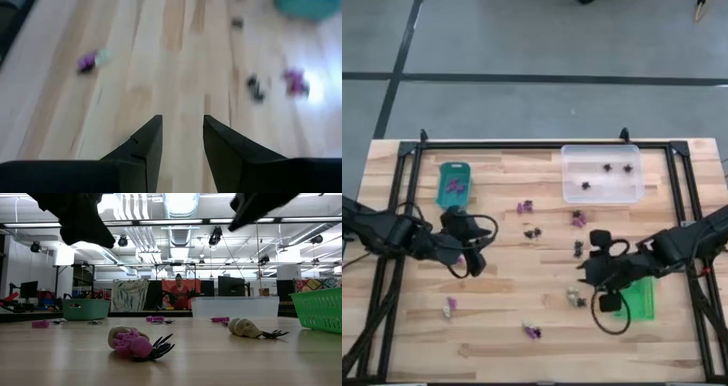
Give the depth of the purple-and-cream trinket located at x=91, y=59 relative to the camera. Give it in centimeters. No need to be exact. 27 centimetres
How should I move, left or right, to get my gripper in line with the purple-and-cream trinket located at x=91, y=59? left
